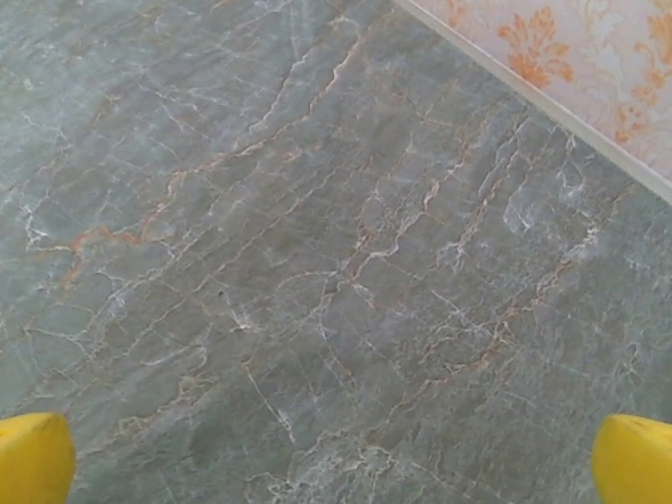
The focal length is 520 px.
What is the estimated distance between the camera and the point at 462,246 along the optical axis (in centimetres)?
20.8

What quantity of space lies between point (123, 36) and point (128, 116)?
0.07m

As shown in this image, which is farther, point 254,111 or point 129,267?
point 254,111

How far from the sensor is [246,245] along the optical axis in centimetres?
21.4

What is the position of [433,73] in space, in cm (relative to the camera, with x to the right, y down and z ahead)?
(5.0, -9.2, 26.7)

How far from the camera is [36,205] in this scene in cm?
23.1

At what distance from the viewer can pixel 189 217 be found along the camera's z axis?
223 mm

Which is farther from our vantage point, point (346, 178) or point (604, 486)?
point (346, 178)

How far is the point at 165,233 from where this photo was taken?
0.22 meters

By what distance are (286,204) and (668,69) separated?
194 millimetres

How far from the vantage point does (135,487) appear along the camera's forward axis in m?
0.17

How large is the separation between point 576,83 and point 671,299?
0.16 m

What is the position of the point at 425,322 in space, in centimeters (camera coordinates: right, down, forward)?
(3.3, 2.6, 19.1)

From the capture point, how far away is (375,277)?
202mm

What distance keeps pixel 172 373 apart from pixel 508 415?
0.12 meters

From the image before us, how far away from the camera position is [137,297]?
202mm

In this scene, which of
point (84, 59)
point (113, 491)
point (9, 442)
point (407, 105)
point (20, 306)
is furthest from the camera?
point (84, 59)

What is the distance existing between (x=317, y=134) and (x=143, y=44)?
5.05 inches

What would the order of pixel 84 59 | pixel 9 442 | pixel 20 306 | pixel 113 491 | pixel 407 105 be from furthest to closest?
pixel 84 59
pixel 407 105
pixel 20 306
pixel 113 491
pixel 9 442

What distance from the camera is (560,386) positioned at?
0.18 metres

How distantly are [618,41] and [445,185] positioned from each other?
0.424 feet

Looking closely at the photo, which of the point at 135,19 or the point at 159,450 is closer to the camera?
the point at 159,450

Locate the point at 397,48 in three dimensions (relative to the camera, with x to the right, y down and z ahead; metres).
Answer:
(0.033, -0.110, 0.279)
